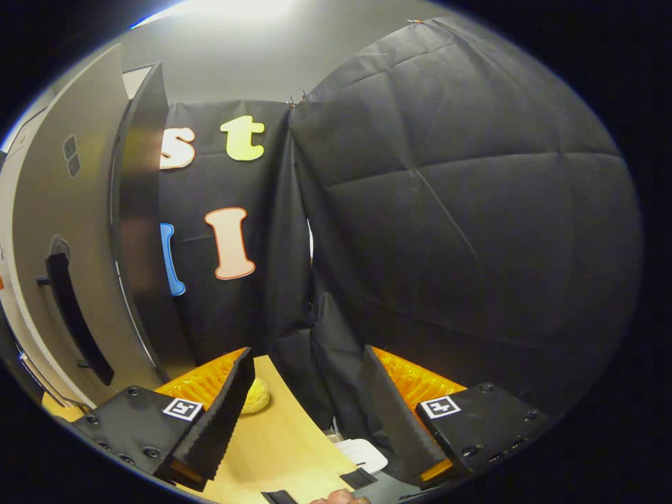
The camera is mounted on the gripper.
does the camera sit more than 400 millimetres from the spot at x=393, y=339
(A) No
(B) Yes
B
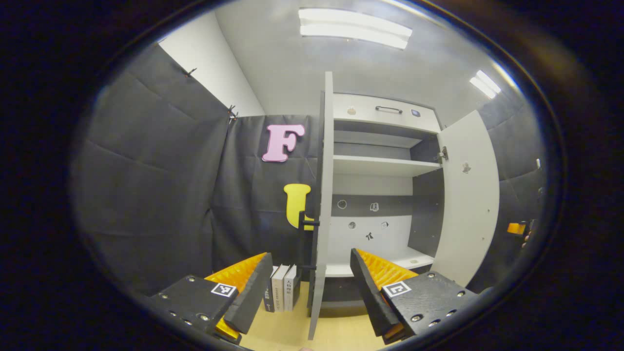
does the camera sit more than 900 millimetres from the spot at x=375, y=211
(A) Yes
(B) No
B
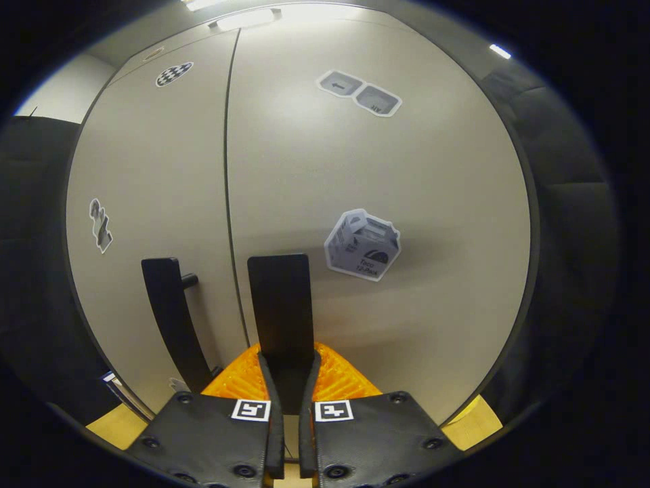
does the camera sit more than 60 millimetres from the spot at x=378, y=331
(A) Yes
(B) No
A
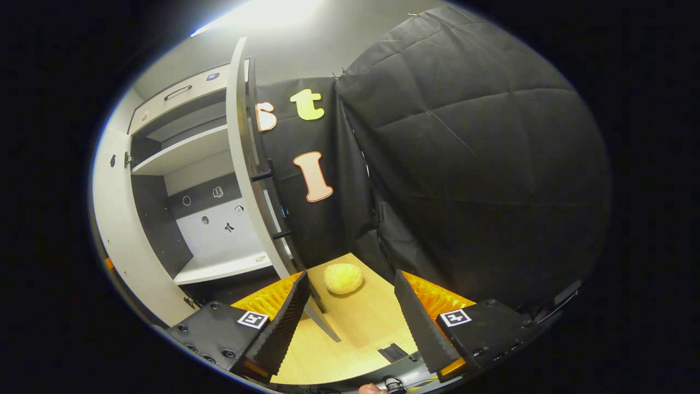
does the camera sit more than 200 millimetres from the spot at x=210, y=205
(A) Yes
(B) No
A
